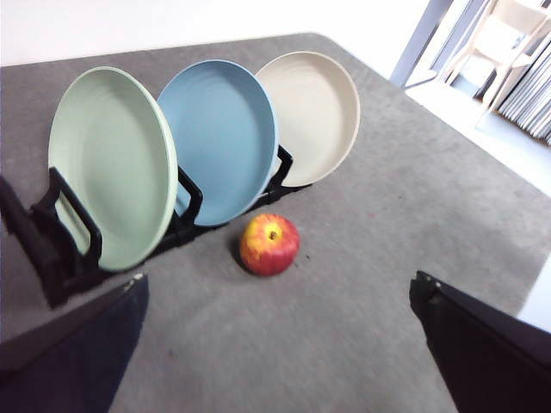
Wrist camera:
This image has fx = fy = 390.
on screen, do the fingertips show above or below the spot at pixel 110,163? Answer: In the frame, the fingertips are below the spot at pixel 110,163.
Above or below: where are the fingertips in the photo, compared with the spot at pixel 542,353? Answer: The fingertips appear above the spot at pixel 542,353 in the photo.
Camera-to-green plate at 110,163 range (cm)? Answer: The depth is 44.3 centimetres.
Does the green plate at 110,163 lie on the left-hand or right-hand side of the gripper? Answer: From what I can see, left.
